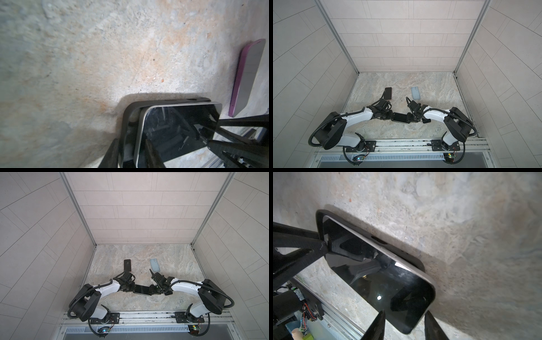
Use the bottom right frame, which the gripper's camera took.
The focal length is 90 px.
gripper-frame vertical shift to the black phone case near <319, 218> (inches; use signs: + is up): +3.2
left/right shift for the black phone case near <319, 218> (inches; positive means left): +3.9
